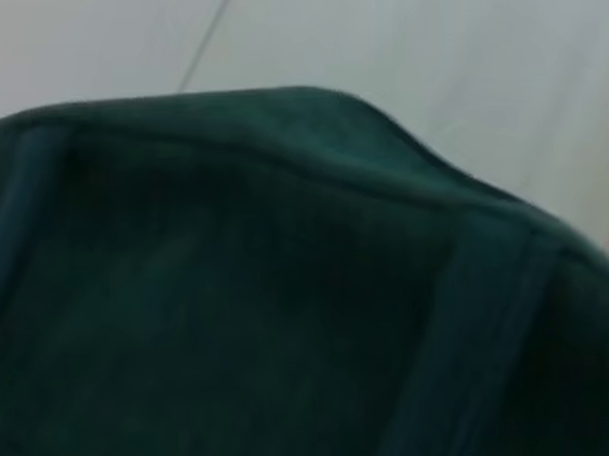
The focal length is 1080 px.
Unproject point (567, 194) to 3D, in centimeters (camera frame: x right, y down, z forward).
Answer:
(35.3, -4.5, 144.2)

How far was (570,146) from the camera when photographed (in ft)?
4.528

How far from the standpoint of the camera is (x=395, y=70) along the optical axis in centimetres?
91.3

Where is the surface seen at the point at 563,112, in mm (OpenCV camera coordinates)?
(317, -141, 1305)

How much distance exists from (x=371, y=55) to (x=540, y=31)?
34.7 cm

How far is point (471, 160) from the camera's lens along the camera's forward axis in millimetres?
1118

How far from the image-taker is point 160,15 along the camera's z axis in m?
0.648

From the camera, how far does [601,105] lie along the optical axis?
1.416 metres

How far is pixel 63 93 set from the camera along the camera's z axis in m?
0.610

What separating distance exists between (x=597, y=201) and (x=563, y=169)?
0.679ft

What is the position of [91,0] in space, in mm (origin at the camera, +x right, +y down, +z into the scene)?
(-118, -126, 599)

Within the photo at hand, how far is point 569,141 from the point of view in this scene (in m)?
1.367

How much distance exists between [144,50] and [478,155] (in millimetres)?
562

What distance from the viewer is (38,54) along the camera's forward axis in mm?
583

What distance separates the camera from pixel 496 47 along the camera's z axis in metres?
1.062
